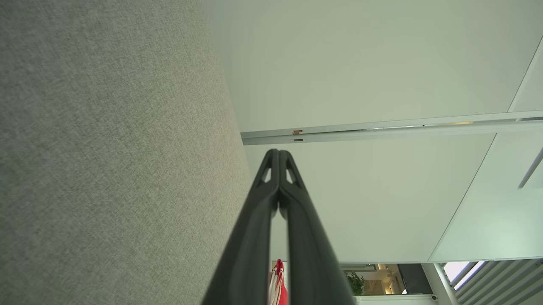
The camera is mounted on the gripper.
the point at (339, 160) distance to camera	82.9 cm
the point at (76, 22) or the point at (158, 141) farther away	the point at (158, 141)
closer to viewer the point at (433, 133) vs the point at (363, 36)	the point at (363, 36)
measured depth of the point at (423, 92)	61.5 cm
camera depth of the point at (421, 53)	54.1 cm
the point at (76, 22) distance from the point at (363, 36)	58.4 cm
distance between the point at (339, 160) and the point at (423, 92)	35.9 cm
